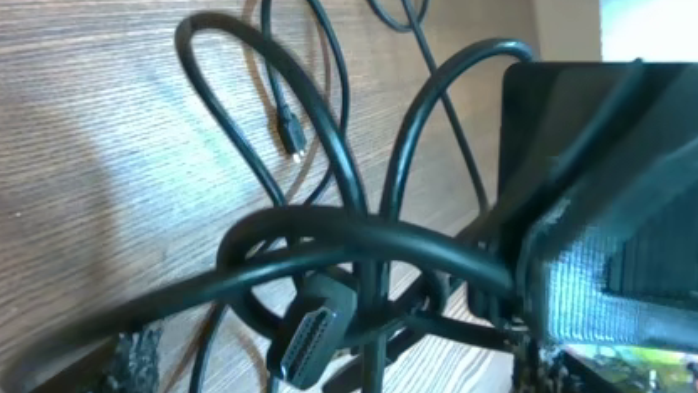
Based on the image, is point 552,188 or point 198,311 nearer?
point 552,188

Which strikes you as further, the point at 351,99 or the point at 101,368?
the point at 351,99

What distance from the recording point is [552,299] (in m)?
0.090

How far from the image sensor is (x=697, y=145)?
10.2 cm

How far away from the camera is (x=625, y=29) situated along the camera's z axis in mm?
147

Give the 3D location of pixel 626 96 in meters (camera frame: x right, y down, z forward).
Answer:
(0.063, -0.023, 0.122)

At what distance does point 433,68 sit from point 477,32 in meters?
0.159

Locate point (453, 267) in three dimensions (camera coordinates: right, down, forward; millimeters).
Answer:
(17, 12, 90)

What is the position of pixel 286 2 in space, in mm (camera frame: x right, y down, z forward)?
(-39, -119, 328)

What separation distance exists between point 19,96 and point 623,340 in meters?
0.203

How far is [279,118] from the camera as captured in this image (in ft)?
1.032

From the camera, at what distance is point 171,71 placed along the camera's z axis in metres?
0.251

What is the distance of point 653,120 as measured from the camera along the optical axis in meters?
0.108

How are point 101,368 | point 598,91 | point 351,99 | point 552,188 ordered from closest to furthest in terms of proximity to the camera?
point 101,368, point 552,188, point 598,91, point 351,99

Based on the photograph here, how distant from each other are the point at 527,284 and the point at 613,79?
0.212 feet

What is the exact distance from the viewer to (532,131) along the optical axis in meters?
0.159

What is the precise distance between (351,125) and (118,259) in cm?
20.3

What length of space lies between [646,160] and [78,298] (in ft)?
0.649

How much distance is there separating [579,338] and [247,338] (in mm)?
218

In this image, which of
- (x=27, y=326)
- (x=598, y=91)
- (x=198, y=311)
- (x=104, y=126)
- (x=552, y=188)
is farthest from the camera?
(x=198, y=311)

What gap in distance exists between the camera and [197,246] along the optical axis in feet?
0.855

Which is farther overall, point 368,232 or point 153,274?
point 153,274

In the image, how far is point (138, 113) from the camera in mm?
235
